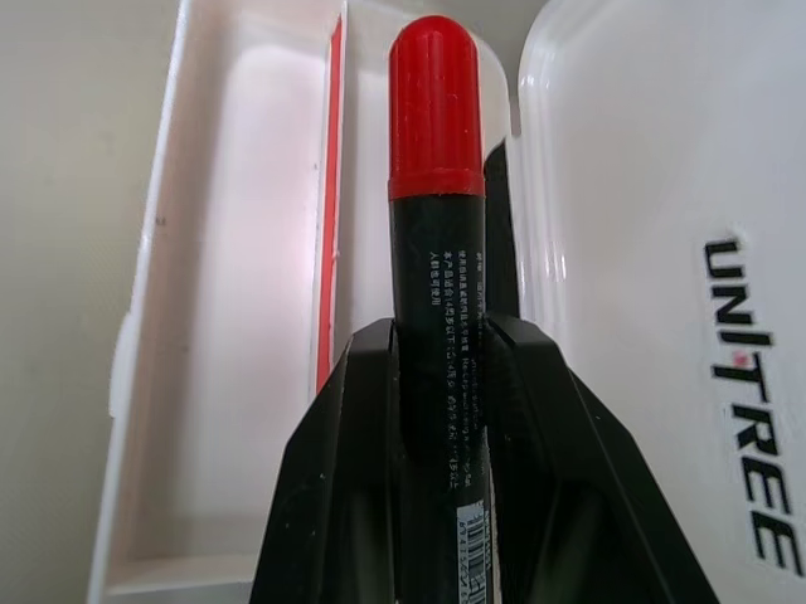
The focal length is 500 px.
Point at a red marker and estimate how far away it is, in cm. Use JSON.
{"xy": [435, 120], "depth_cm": 8.5}
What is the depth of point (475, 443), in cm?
8.9
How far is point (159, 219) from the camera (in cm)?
13.0
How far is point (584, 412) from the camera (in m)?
0.066
